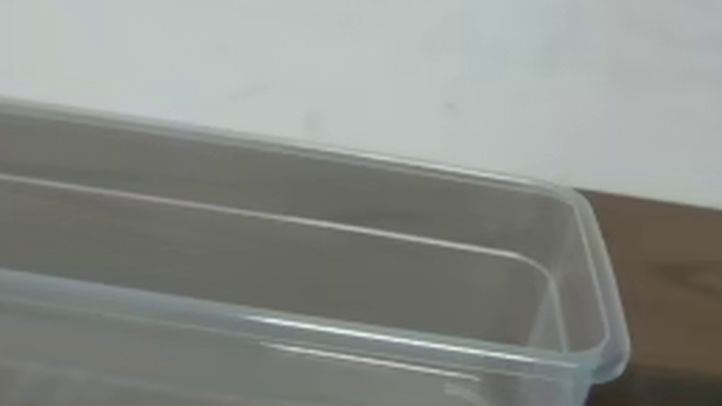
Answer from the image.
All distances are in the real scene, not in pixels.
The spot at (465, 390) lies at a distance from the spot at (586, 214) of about 4.5 inches.
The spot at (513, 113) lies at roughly 24.1 inches from the camera.
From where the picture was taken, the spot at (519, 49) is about 23.4 inches away.
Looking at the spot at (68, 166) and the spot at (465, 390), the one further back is the spot at (68, 166).
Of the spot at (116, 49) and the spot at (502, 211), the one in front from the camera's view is the spot at (502, 211).
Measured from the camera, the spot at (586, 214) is 14.3 inches away.
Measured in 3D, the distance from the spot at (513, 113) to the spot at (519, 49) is 1.7 inches.
